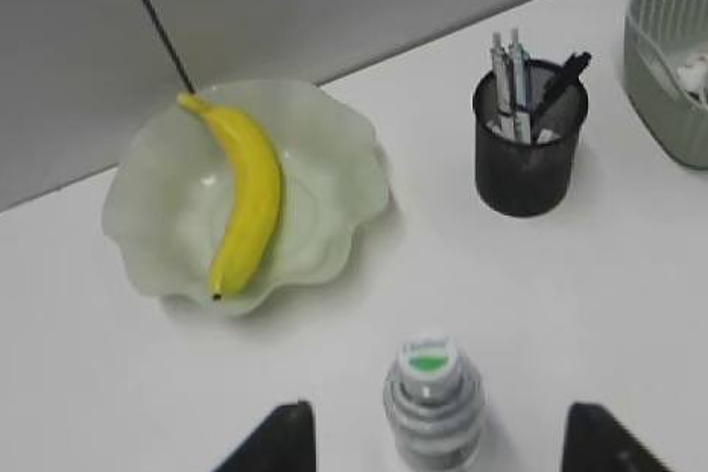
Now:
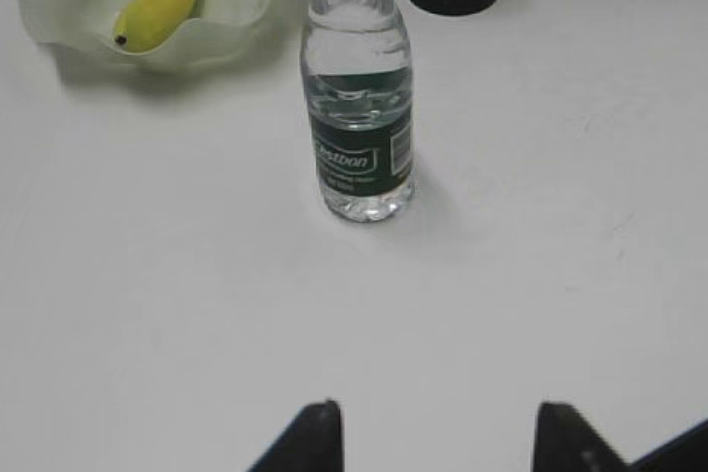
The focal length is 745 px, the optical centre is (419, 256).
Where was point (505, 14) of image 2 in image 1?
[573, 210]
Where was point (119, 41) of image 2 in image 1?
[216, 297]
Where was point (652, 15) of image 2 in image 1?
out of view
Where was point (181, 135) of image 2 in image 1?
[274, 370]
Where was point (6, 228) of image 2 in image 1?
out of view
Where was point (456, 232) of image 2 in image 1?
out of view
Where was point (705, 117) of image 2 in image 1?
out of view
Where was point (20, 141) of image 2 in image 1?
[135, 376]
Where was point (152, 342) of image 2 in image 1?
out of view
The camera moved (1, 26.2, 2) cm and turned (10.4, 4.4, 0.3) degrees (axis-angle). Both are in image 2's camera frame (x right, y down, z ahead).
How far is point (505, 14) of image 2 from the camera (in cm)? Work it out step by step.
In image 1: (573, 210)
Lens distortion: small
Without the rotation = (573, 210) rotated by (-10.4, -4.4, -0.3) degrees = (515, 345)
Parallax in y = 345 - 14 = 331 px
Pixels from centre = 345 - 256 = 89 px
Depth = (focal length * move down - pixels from centre * move ahead) / parallax = (745 * 26.2 - 89 * 2) / 331 = (19519 - 178) / 331 = 19341 / 331 = 58.4 cm
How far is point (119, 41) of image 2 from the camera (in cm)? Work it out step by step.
In image 1: (216, 297)
Lens distortion: small
Without the rotation = (216, 297) rotated by (-10.4, -4.4, -0.3) degrees = (147, 440)
Parallax in y = 440 - 41 = 399 px
Pixels from centre = 440 - 256 = 184 px
Depth = (focal length * move down - pixels from centre * move ahead) / parallax = (745 * 26.2 - 184 * 2) / 399 = (19519 - 368) / 399 = 19151 / 399 = 48.0 cm
